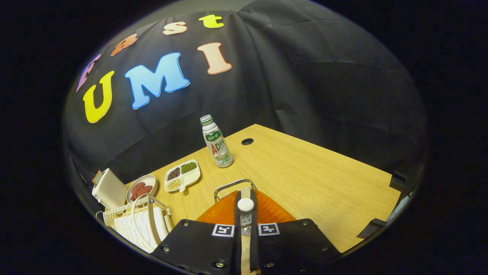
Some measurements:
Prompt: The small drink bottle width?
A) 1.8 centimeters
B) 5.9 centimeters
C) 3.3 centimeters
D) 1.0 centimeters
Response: B) 5.9 centimeters

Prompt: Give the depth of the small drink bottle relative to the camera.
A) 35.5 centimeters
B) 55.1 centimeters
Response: A) 35.5 centimeters

